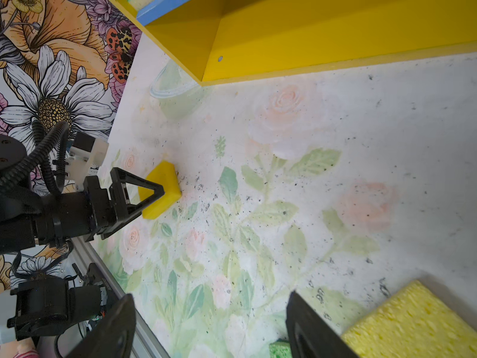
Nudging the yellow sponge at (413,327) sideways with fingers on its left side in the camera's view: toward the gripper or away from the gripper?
away from the gripper

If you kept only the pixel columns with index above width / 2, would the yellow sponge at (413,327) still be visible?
yes

